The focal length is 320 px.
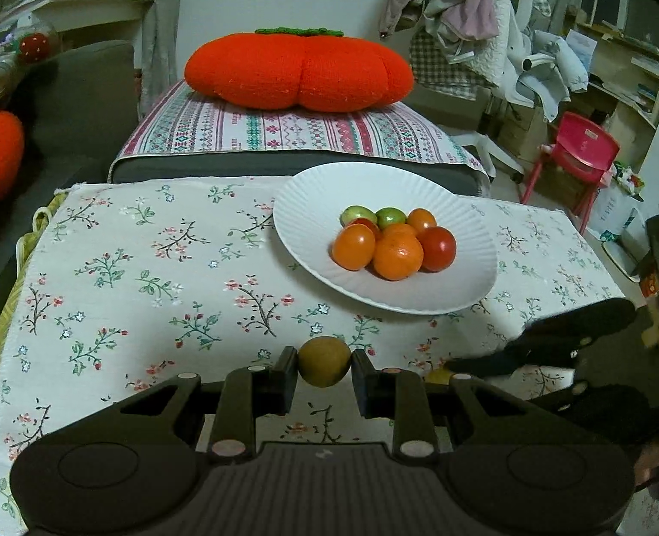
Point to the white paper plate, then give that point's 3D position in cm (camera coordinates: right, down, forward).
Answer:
[466,297], at (10.8, 2.3, 23.6)

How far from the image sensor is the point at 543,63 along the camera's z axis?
2.846ft

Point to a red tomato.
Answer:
(438, 248)

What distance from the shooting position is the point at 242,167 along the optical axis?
374mm

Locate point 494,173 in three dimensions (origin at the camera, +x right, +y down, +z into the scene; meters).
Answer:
(0.730, -0.422, 1.242)

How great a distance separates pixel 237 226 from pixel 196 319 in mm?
117

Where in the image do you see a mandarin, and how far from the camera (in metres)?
(397, 254), 0.250 metres

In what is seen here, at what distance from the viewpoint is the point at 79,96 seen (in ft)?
0.991

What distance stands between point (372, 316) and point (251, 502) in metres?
0.216

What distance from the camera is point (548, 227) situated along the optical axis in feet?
1.467

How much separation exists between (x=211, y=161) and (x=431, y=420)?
0.379 metres

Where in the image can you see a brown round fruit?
[325,361]

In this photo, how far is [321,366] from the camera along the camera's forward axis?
0.136m

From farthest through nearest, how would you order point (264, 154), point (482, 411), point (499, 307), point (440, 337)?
1. point (264, 154)
2. point (499, 307)
3. point (440, 337)
4. point (482, 411)

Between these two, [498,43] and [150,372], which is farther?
[498,43]

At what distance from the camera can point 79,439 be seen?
4.6 centimetres

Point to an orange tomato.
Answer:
(353, 246)

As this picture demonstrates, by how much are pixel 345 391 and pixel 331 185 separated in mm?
215

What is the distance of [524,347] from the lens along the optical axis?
17.1cm

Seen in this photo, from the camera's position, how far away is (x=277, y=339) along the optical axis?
0.745ft

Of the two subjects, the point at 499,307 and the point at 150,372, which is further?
the point at 499,307

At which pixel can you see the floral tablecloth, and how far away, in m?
[132, 263], 0.252 m

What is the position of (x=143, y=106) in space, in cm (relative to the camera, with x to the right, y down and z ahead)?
(-103.5, -92.4, 141.0)
